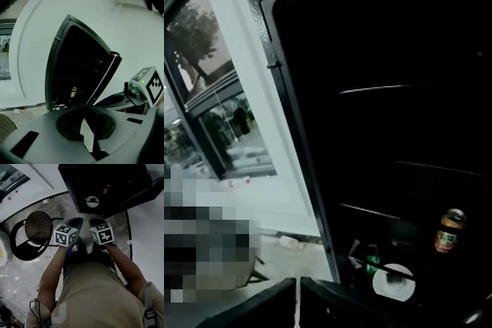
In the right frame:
Input: what depth is the fridge at pixel x=280, y=84 at
Report lengths in centimetres. Tell me briefly.
Output: About 22.7 cm from the camera.
Input: The plate at pixel x=392, y=287 vs the surface at x=251, y=174, which is nearer the lens? Tell me briefly.
Output: Should be the plate at pixel x=392, y=287.
Input: Tell me the distance from the camera to the surface at x=267, y=223. Report lengths in centimetres. Tell me briefly.
Output: Depth: 103.0 cm.
Input: Which one is closer to the lens, the surface at x=206, y=73 or the surface at x=353, y=246, in this image? Tell me briefly.
Output: the surface at x=353, y=246
Input: Where along the depth axis is the surface at x=173, y=65, counting from the camera (centimetres)? Answer in a sentence.
Output: I'd say 92.2 cm.
Input: How far is the surface at x=261, y=251 from where the picture was taken (centimetres)? Tell me briefly.
Output: Roughly 99.8 cm from the viewpoint.
